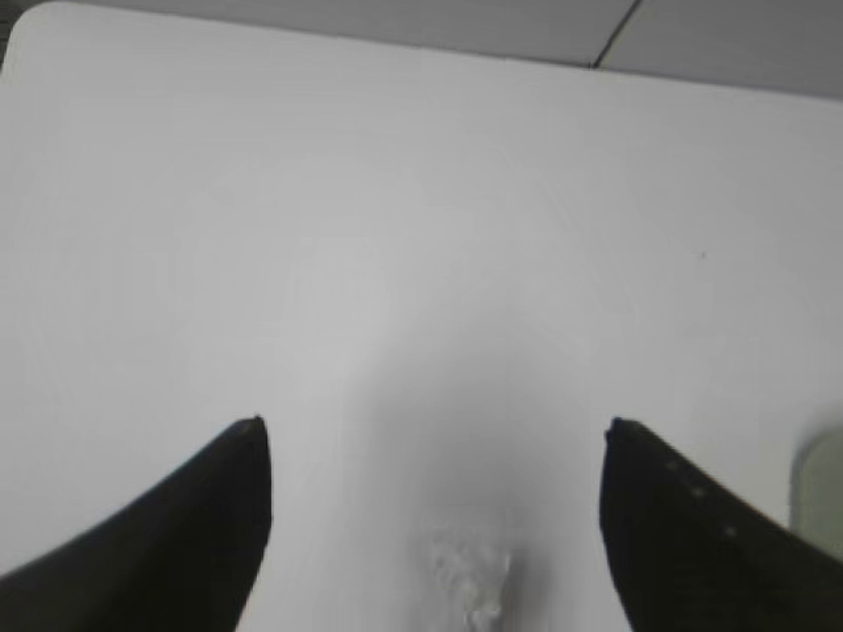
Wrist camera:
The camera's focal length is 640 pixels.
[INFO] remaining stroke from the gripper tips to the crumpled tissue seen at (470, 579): 18 cm
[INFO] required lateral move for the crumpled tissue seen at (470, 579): right
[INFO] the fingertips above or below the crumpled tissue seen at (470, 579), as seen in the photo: above
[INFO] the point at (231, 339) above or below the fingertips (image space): above
